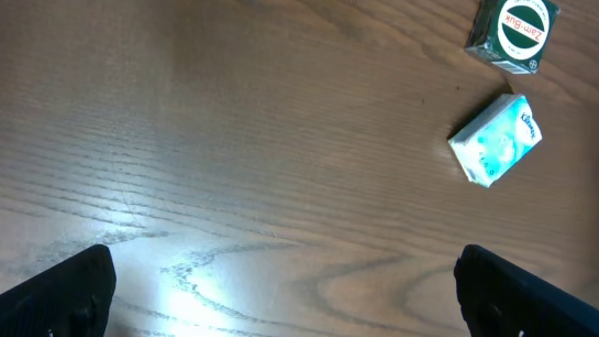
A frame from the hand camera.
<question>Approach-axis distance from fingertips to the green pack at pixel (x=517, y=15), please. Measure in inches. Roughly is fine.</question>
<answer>Approx. 10 in.</answer>
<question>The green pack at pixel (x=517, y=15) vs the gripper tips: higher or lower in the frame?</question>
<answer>In the frame, the green pack at pixel (x=517, y=15) appears higher than the gripper tips.</answer>
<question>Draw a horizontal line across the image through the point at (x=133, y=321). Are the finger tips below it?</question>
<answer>No.</answer>
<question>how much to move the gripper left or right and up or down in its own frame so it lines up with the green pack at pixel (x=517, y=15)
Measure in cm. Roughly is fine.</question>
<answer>It's 20 cm right and 3 cm up.</answer>
